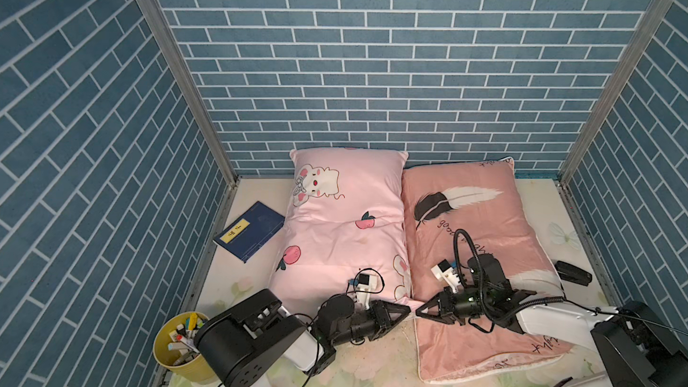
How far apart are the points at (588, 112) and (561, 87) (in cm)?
14.8
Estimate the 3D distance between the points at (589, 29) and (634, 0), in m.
0.101
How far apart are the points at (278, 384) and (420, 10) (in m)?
0.949
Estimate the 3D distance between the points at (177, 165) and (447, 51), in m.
0.791
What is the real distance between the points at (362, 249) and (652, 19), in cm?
90.1
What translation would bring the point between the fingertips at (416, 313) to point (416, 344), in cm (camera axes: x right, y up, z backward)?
0.2, -8.5, -3.1
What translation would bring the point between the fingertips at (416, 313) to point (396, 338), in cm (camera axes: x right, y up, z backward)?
-4.7, -7.9, -5.1
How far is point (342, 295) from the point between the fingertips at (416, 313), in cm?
20.9
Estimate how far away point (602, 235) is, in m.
1.076
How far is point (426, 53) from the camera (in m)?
0.929
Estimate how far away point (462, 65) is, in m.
0.956
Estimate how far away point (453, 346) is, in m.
0.847
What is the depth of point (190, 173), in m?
1.017
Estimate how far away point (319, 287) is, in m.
0.839
